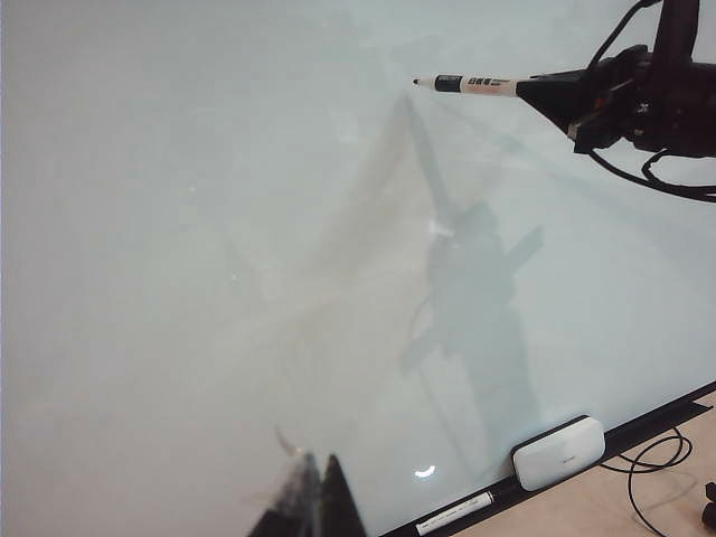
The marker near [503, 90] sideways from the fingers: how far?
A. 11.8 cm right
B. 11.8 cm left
A. 11.8 cm right
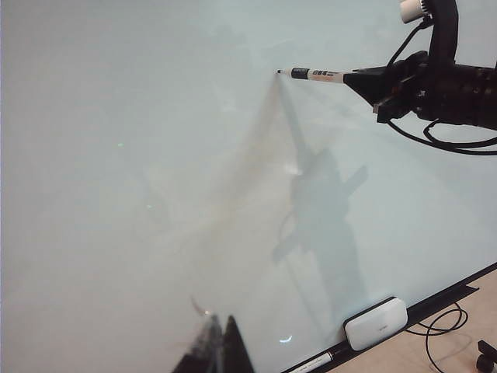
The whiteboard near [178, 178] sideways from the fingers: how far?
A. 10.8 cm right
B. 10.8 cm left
B. 10.8 cm left
